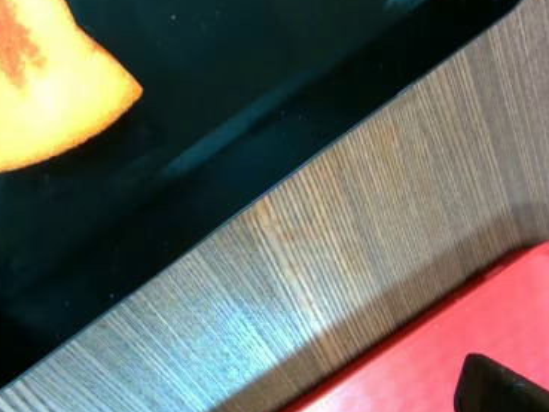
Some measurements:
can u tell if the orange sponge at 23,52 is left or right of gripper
left
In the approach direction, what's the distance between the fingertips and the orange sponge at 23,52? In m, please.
0.075 m
